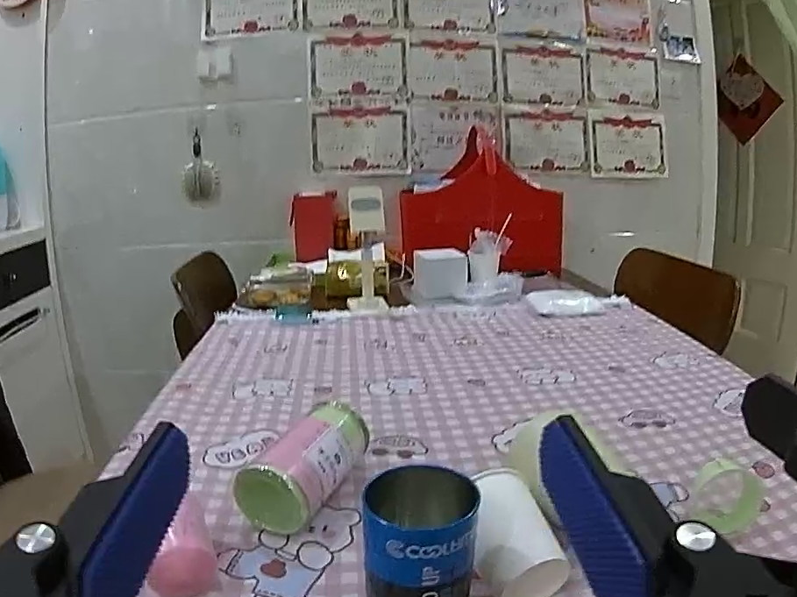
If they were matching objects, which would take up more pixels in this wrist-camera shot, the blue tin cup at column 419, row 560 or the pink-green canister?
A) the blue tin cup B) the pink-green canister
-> A
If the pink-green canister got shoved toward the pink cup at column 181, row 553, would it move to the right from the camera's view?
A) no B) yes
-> A
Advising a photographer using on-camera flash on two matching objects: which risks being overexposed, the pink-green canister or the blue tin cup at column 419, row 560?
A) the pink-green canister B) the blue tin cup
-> B
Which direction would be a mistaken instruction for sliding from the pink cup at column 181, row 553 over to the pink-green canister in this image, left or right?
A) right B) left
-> B
